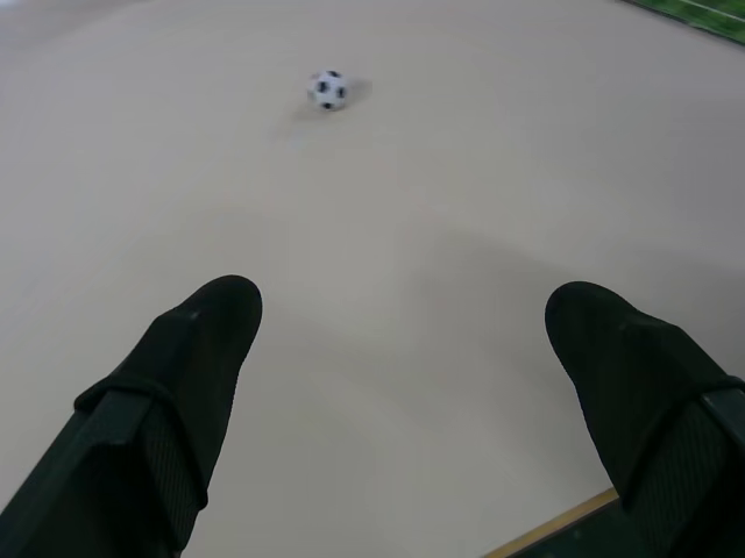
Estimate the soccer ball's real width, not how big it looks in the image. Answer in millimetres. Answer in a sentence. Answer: I'd put it at 25 mm.
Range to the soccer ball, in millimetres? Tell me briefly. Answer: About 293 mm from the camera.
